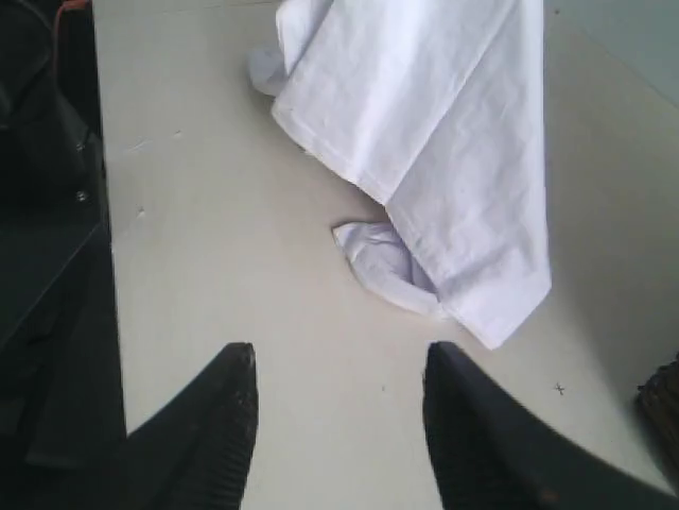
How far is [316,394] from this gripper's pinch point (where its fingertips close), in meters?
0.282

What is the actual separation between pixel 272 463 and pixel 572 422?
0.218 metres

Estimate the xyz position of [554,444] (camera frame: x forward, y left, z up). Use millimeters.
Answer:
(77, -32, -31)

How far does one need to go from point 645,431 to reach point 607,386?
39mm

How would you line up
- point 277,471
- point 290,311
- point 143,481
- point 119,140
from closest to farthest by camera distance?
point 143,481, point 277,471, point 290,311, point 119,140

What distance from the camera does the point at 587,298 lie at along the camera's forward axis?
0.460 m

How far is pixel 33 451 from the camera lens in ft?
1.626

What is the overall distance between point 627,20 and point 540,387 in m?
0.564

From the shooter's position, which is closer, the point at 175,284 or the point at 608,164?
the point at 175,284

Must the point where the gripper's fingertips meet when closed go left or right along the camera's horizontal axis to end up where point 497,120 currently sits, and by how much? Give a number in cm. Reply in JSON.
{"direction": "right", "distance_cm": 10.8}

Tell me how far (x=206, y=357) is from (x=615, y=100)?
588mm

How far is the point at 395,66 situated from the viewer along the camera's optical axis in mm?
388

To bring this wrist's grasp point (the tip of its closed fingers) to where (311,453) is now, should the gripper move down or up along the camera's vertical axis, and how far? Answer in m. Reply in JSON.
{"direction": "down", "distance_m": 0.117}

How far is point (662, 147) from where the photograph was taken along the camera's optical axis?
23.99 inches

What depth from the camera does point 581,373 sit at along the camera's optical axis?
16.20 inches

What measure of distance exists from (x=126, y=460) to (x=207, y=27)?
743mm

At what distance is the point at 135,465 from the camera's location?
70 mm

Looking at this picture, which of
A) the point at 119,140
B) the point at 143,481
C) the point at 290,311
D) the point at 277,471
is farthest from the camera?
the point at 119,140

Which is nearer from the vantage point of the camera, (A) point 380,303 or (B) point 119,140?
(A) point 380,303

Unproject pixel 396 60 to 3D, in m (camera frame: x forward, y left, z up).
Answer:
(0.386, -0.044, 0.127)

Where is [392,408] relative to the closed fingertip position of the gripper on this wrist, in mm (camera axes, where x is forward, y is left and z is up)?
(264, -39, -95)

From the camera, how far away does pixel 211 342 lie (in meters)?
0.413

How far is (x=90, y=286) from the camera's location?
47.7cm

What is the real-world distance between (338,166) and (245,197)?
0.422 feet

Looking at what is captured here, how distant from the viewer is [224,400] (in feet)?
0.293

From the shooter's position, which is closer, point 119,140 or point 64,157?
point 64,157

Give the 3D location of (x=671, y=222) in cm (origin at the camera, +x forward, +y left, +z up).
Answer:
(52.8, -33.4, 1.0)
